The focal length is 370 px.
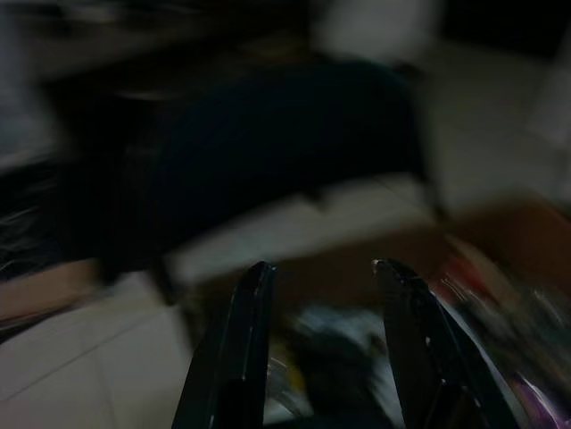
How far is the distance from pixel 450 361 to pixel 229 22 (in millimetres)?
901

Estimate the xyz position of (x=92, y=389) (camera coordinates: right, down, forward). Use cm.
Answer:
(-50.2, 43.3, 92.4)

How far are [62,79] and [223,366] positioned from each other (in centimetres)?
88.8

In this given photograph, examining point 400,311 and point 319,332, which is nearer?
point 400,311

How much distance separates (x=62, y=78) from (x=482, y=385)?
917mm

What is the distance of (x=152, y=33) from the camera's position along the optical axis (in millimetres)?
821

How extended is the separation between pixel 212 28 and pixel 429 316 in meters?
0.875

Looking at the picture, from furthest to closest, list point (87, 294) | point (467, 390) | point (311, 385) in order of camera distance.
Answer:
point (311, 385) → point (87, 294) → point (467, 390)

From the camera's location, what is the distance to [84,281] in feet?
0.844

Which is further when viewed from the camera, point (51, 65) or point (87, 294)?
point (51, 65)

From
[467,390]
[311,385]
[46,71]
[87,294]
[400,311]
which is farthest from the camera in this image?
[46,71]

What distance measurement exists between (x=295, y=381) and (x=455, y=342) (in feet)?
1.344

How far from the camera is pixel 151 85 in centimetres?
80.2

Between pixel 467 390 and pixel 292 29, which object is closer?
pixel 467 390

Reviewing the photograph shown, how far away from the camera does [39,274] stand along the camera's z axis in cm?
26.3

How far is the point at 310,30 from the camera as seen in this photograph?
922 millimetres

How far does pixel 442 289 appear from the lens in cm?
54.7

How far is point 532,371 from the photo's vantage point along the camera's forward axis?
1.439 ft

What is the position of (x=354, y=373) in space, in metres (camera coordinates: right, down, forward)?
(0.071, 0.179, 0.423)

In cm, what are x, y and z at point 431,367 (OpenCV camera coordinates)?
(2.6, 2.9, 7.1)

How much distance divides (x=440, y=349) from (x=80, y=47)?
0.969 m

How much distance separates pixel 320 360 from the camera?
1.398ft

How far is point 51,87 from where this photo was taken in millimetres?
763
